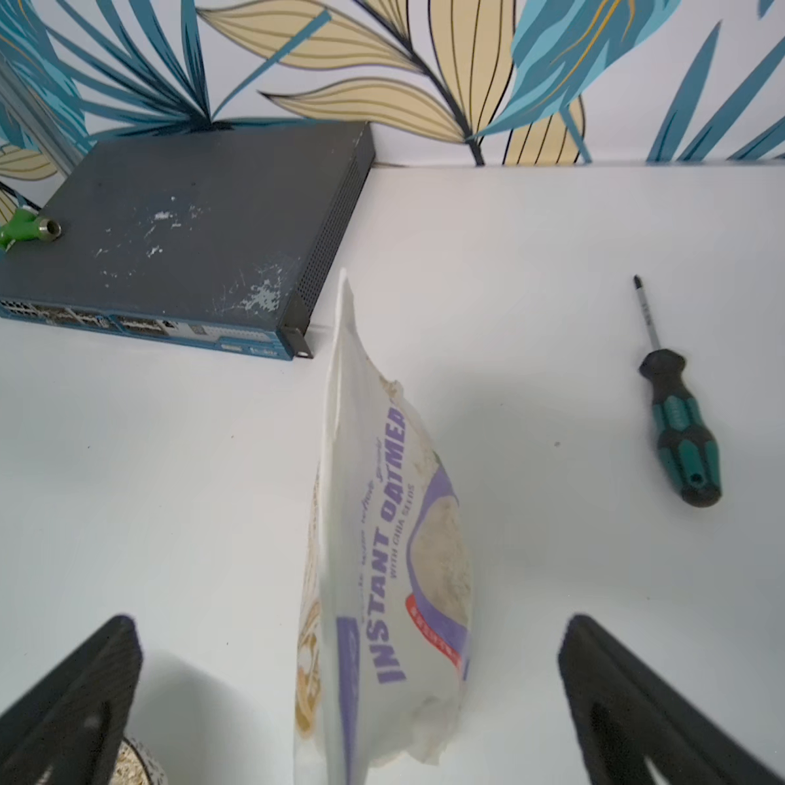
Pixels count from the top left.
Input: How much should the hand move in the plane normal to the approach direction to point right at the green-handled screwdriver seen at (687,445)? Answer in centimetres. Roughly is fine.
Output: 20 right and 6 down
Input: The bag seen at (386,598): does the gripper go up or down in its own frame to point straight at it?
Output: down
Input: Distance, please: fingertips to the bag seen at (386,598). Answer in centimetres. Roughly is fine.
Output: 6
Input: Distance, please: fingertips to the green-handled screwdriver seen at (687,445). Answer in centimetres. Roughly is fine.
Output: 27
